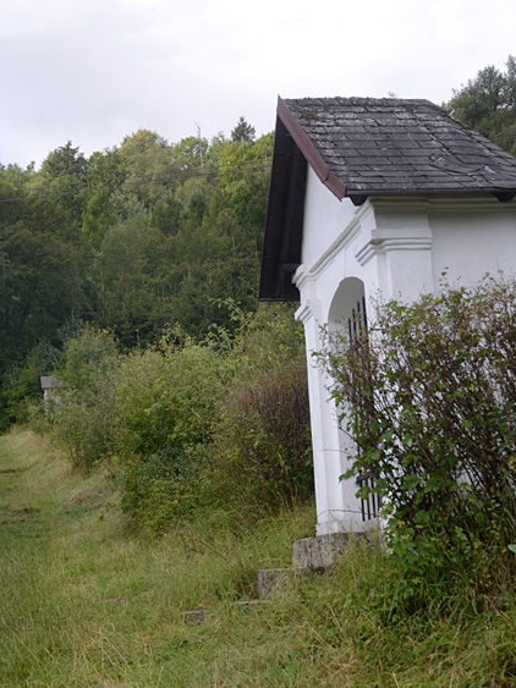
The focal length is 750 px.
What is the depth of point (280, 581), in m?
6.225
